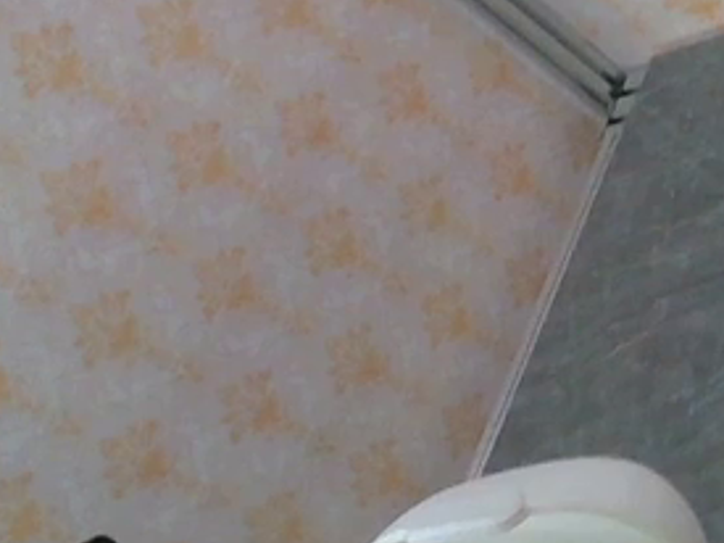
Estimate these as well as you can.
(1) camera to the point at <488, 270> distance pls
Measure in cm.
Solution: roughly 89.0 centimeters
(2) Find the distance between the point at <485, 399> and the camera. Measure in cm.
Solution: roughly 88.4 centimeters
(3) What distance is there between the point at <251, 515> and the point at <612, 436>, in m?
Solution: roughly 0.280 meters
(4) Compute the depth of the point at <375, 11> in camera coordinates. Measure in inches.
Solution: roughly 33.4 inches
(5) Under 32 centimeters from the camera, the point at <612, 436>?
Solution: no
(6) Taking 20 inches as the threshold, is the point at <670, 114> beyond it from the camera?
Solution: yes
